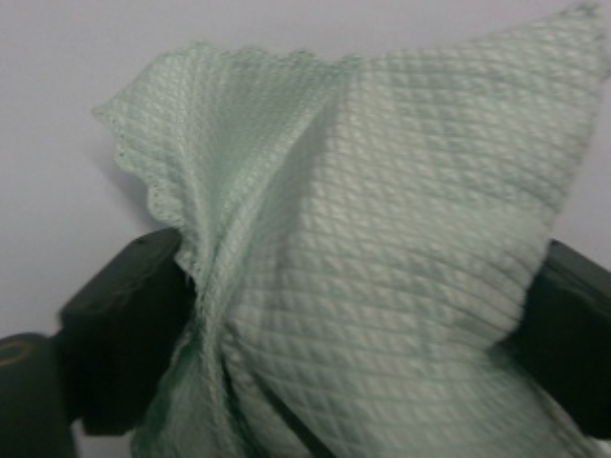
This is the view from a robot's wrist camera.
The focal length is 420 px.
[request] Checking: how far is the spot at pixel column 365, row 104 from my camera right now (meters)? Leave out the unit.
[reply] 0.080
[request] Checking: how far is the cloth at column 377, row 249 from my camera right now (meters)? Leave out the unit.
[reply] 0.070
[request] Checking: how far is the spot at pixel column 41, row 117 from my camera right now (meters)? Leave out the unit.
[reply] 0.123
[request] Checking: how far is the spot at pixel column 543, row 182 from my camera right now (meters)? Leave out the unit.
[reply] 0.073
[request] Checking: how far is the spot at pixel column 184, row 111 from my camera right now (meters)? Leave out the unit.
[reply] 0.092
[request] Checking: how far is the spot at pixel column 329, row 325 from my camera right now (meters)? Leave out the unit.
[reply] 0.069
